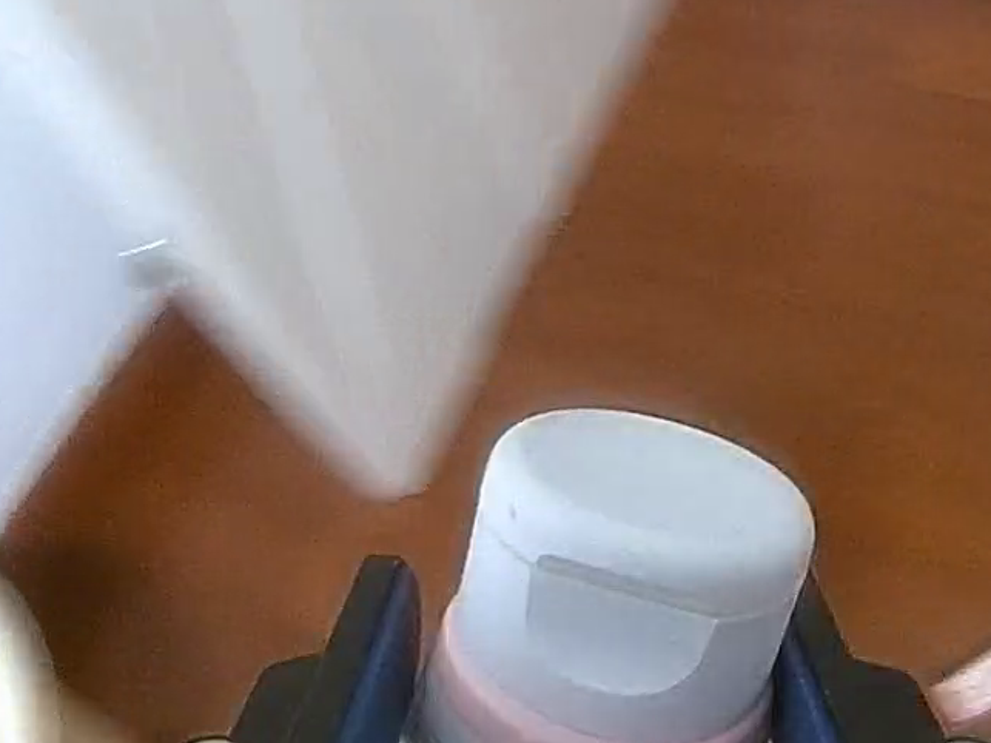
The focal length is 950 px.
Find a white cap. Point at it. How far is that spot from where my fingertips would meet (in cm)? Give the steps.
Where the fingertips would meet: at (565, 593), depth ~ 13.1 cm
White cap: at (635, 569), depth ~ 9.4 cm
Ahead = object depth - fingertip depth = 9.4 - 13.1 = -3.7 cm
Right of the fingertips ~ 0.7 cm
Down from the fingertips ~ -1.2 cm
Straight-line distance = sqrt(ahead**2 + right**2 + down**2) = sqrt((-3.7)**2 + 0.7**2 + (-1.2)**2) = 4.0 cm
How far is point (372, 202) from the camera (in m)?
0.55
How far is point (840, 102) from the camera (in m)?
0.80
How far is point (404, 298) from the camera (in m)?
0.60
